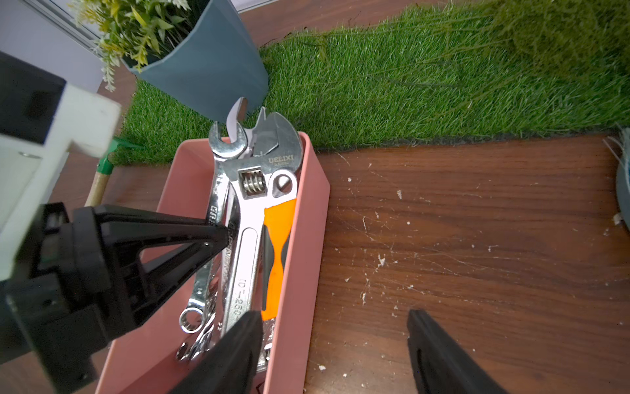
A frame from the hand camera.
Of the point at (165, 89) and the shallow salmon-pink plastic storage box at (300, 239), is the latter farther from the camera? Return a boolean.
False

For the log: distance between the point at (458, 127) and the point at (444, 43)? Use cm.
10.4 cm.

How far does the camera sit from the point at (104, 121)? Use cm.
11.9 cm.

between the point at (379, 67) and the point at (275, 13) which is further from camera
The point at (275, 13).

Check: the point at (319, 313) nearer than 10 cm to camera? Return a boolean.
False

Let me know whether the point at (444, 43) is farther from the camera than 49 cm. Return a boolean.
False

depth from camera for the point at (458, 127)
Use cm.
22.9 cm.

How far are the point at (104, 121) and the shallow salmon-pink plastic storage box at (300, 239) from each other? Use cm.
13.8 cm.

